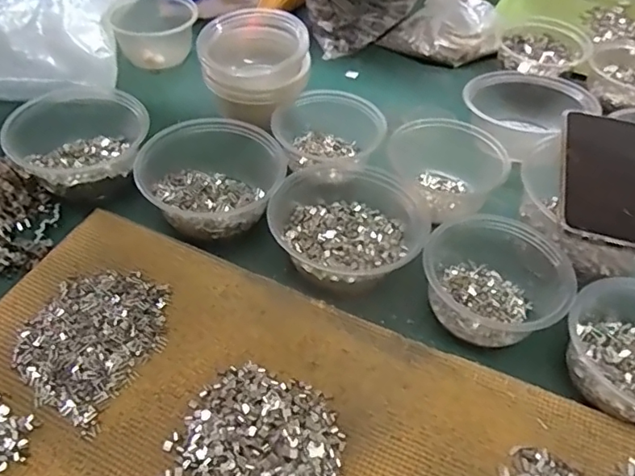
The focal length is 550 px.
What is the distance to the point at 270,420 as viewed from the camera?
0.383m

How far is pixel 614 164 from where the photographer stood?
0.480 m

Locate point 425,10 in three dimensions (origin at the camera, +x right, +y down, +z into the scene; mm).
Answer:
(149, -317, 782)

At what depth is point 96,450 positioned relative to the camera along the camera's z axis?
0.368 meters

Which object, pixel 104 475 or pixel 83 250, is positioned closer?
pixel 104 475

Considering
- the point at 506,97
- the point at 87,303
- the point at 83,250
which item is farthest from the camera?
the point at 506,97

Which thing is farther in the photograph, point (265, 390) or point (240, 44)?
point (240, 44)

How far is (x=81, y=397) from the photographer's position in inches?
15.33

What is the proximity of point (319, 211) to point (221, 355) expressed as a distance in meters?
0.166

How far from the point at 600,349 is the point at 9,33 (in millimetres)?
748

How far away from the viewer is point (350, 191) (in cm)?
54.9

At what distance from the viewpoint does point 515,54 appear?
696 mm

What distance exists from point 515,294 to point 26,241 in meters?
0.441

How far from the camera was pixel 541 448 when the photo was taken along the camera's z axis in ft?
1.304

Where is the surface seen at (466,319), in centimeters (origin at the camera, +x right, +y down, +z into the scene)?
(12.3, 6.8, 46.3)

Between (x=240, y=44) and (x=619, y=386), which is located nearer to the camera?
(x=619, y=386)

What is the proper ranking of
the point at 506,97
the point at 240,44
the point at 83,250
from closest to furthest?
1. the point at 83,250
2. the point at 240,44
3. the point at 506,97

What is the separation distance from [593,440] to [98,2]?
2.497 feet

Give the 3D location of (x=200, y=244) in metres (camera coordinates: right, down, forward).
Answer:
(-0.110, 0.006, 0.510)

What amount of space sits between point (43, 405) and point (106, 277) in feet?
0.385

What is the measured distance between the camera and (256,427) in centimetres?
37.7

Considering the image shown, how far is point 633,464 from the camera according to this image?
39.4 centimetres

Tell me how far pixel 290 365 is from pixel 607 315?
0.869ft
